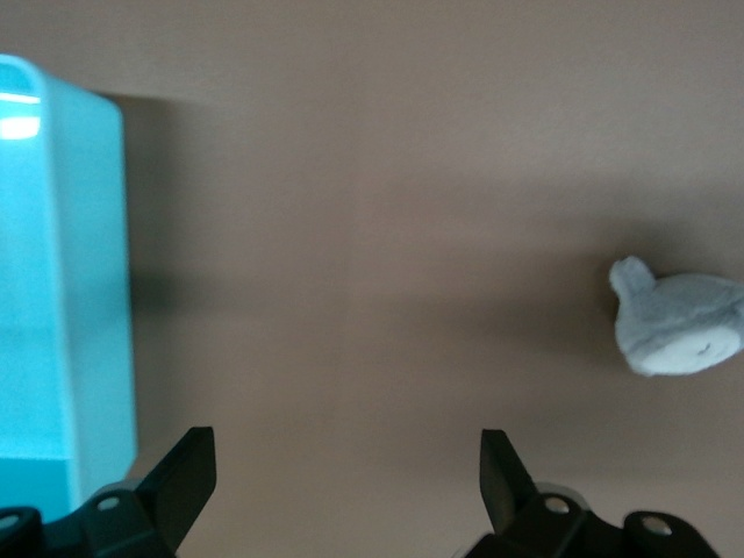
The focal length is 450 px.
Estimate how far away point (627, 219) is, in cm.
36.5
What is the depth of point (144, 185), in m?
0.33
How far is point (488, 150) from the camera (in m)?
0.34
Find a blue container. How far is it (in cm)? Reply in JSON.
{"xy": [68, 442], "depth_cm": 27.8}
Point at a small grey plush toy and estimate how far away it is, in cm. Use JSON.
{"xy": [680, 322], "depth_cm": 33.6}
